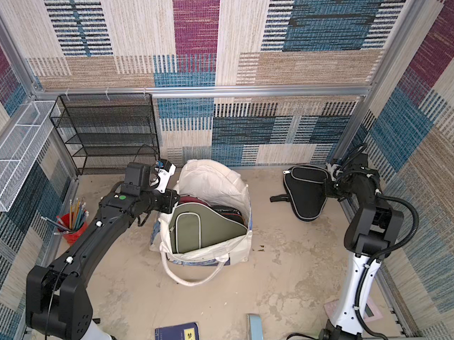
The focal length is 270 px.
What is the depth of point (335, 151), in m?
1.197
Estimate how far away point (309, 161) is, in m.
1.261
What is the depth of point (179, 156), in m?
1.226
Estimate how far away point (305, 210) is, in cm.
104.7
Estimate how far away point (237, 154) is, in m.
1.227
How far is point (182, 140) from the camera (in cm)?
115.8
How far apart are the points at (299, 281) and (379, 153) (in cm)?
53.7
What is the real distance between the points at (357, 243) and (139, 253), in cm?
67.9
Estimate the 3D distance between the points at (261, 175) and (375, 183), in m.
0.513
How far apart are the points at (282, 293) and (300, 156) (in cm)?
64.8
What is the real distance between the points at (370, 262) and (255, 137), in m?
0.677
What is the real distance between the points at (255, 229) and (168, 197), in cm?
43.7
